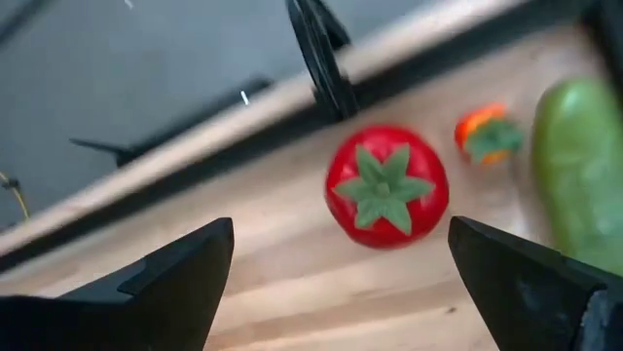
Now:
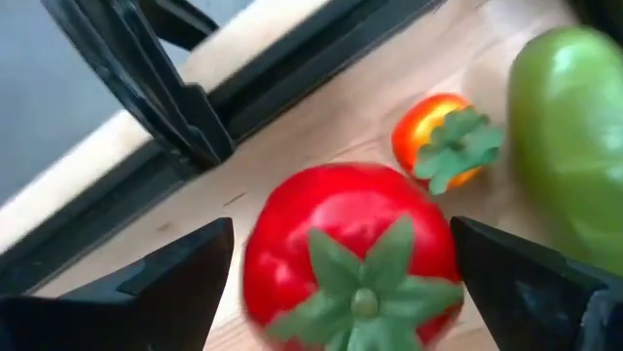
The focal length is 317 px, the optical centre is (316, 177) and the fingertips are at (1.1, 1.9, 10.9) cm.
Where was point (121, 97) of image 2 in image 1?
[308, 62]
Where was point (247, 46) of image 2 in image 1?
[376, 55]
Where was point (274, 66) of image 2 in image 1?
[390, 70]
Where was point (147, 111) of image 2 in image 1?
[320, 77]
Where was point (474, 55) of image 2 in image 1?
[523, 86]
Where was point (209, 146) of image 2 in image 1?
[345, 107]
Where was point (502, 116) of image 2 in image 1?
[529, 126]
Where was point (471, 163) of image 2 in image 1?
[500, 149]
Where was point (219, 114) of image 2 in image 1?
[354, 90]
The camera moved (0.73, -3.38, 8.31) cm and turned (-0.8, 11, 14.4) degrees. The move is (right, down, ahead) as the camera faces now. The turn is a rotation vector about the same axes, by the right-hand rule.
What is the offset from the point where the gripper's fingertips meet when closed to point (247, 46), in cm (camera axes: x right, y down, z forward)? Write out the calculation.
Same point in image 1: (376, 55)
Lens distortion: small
Corrected for the turn = (376, 55) rotated by (0.8, -11, -14.4) degrees = (283, 47)
Parallax in x = 283 - 247 = 36 px
Pixels from centre = 283 - 316 = -33 px
Depth = (focal length * move right - pixels from centre * move ahead) / parallax = (317 * 0.73 - (-33) * 8.31) / 36 = (231.41 - (-274.23)) / 36 = 505.64 / 36 = 14.0 cm
Right of the camera = (x - centre x) * depth / focal length = (247 - 316) * 14.0 / 317 = -3.0 cm
Down from the camera = (y - centre y) * depth / focal length = (46 - 177) * 14.0 / 317 = -5.8 cm
Offset = (right, down, depth) - fingertips = (-3.0, -5.8, 14.0) - (1.1, 1.9, 10.9) = (-4.1, -7.7, 3.1) cm
Between the fingers? no
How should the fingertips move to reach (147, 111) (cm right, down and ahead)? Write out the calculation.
Same point in image 1: (320, 77)
Lens distortion: small
Corrected for the turn = (320, 77) rotated by (0.8, -11, -14.4) degrees = (232, 80)
Parallax in x = 232 - 147 = 85 px
Pixels from centre = 232 - 316 = -84 px
Depth = (focal length * move right - pixels from centre * move ahead) / parallax = (317 * 0.73 - (-84) * 8.31) / 85 = (231.41 - (-698.04)) / 85 = 929.45 / 85 = 10.9 cm
Right of the camera = (x - centre x) * depth / focal length = (147 - 316) * 10.9 / 317 = -5.8 cm
Down from the camera = (y - centre y) * depth / focal length = (111 - 177) * 10.9 / 317 = -2.3 cm
Offset = (right, down, depth) - fingertips = (-5.8, -2.3, 10.9) - (1.1, 1.9, 10.9) = (-6.9, -4.2, 0.0) cm
Between the fingers? no
